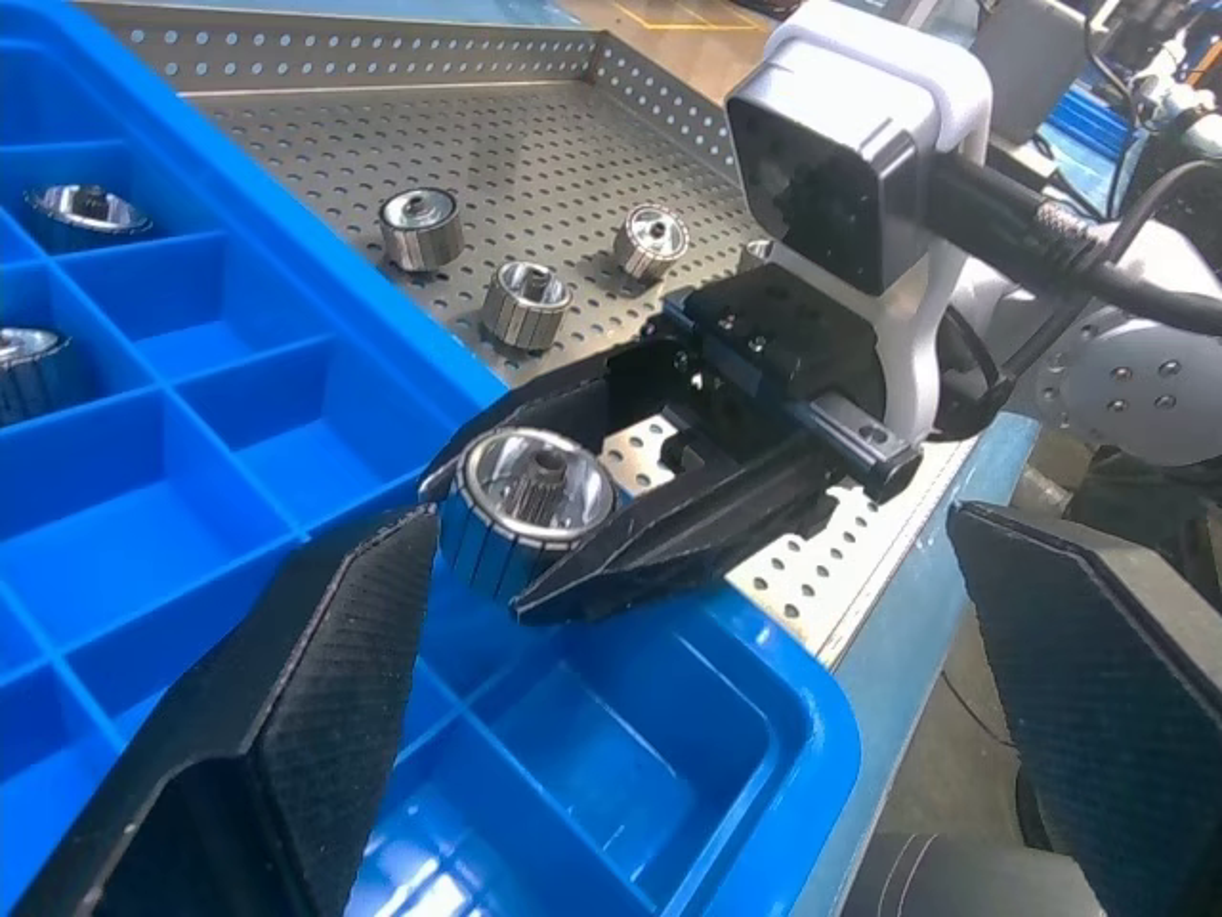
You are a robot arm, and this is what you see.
depth at the metal roller at (527,491) (cm): 15.5
the metal roller at (527,491) real width (cm): 3.7
